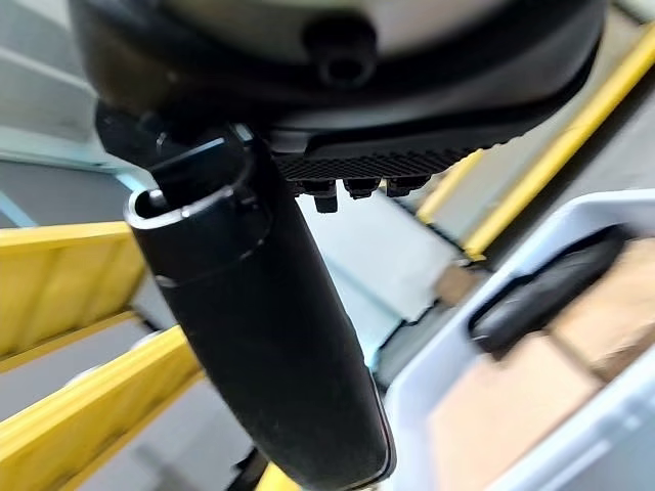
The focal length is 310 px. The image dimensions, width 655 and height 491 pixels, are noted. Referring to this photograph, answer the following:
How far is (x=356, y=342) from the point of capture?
0.084 m

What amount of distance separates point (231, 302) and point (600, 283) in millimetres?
596

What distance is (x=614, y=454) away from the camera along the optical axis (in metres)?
0.266

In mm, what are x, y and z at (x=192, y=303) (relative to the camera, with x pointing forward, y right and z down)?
(63, -27, 10)

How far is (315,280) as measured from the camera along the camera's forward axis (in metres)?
0.069

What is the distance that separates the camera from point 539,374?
452mm

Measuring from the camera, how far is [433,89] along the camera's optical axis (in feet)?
0.185

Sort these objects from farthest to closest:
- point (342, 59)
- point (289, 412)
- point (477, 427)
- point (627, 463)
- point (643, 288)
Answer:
point (477, 427), point (643, 288), point (627, 463), point (289, 412), point (342, 59)

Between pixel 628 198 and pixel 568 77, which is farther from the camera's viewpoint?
pixel 628 198

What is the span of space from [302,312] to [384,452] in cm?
6.4

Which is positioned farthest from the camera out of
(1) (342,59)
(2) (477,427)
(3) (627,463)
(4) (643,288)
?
(2) (477,427)

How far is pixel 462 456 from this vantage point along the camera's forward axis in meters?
0.489

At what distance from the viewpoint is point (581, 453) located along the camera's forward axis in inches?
10.67

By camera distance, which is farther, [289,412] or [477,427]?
[477,427]

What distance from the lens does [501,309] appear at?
0.577m

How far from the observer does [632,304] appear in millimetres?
384

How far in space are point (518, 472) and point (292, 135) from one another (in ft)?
1.256

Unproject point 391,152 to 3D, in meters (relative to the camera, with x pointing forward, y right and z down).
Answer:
(0.075, 0.016, -0.025)

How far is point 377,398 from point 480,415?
531mm

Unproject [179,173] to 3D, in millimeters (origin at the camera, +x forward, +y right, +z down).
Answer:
(61, -29, -16)

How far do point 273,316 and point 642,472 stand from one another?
0.408m

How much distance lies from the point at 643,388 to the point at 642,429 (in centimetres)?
3.6
